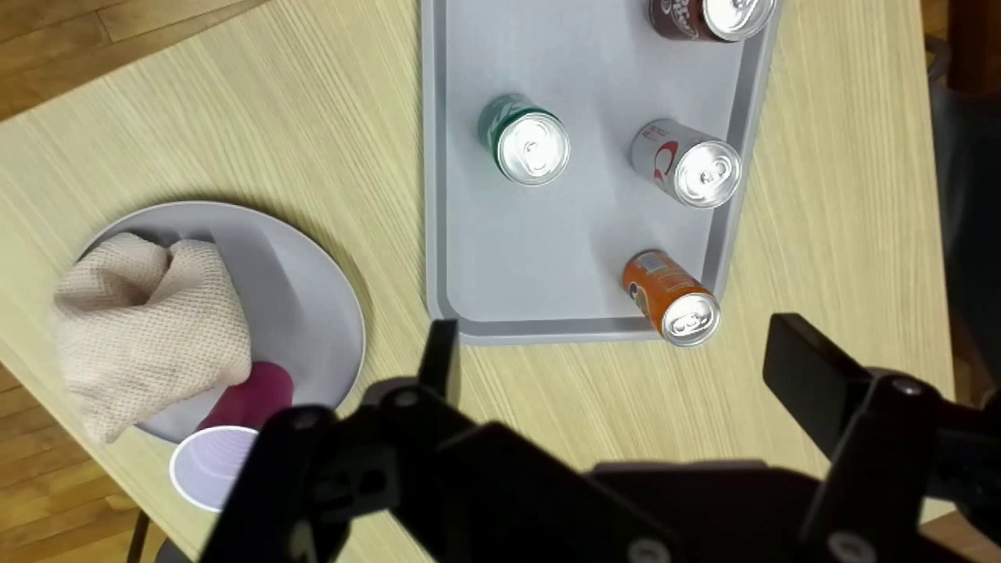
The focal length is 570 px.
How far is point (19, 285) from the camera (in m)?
0.505
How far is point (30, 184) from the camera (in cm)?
47.5
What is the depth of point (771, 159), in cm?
55.9
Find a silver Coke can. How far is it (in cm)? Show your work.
Pixel: (657, 152)
Opposite edges: (672, 197), (698, 131)
Size in pixels = √((698 − 672)² + (197 − 131)²) = 71 px
Physical size ≈ 5.5 cm
Distance from the camera = focal length × physical size ÷ size in pixels = 570 × 5.5 ÷ 71 = 44.2 cm
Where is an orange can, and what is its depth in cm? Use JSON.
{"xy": [665, 292], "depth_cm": 50.1}
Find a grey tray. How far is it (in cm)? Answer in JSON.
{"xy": [547, 258], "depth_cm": 56.5}
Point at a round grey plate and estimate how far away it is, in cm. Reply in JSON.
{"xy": [317, 313], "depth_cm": 55.2}
